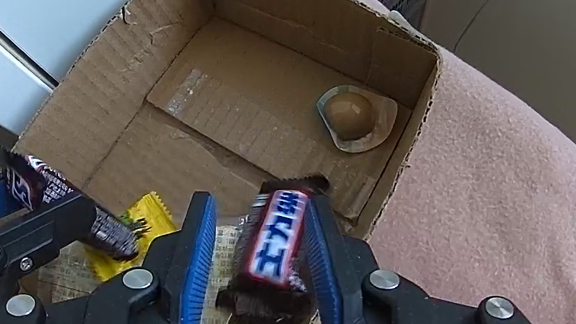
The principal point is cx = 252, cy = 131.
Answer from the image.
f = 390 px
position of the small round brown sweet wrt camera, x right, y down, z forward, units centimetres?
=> (5.1, 0.4, 20.7)
